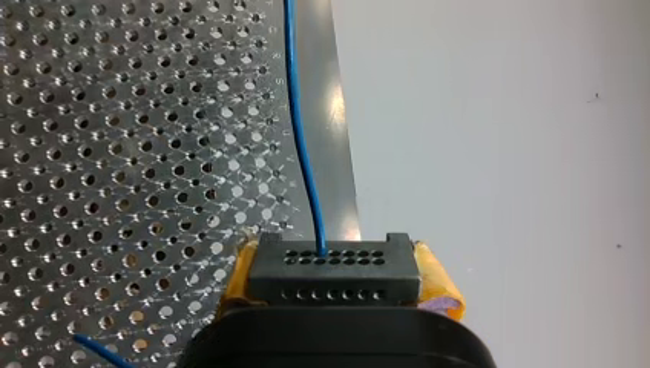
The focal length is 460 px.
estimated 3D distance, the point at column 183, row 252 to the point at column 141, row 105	0.110 m.
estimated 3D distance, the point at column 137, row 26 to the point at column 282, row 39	0.106 m.
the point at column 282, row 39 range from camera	0.358 m.
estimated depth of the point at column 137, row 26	0.337 m.
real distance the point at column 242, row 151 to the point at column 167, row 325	0.138 m.
